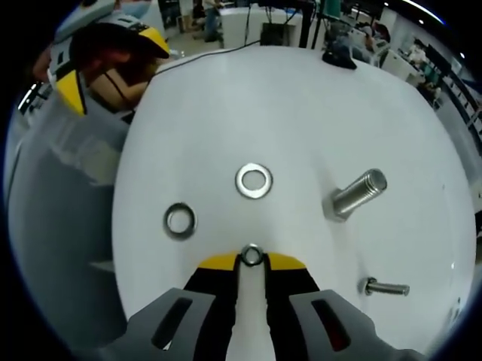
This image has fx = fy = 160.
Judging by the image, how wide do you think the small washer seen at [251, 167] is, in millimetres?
35 millimetres.
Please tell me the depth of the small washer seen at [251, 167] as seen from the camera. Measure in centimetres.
15.9 centimetres.
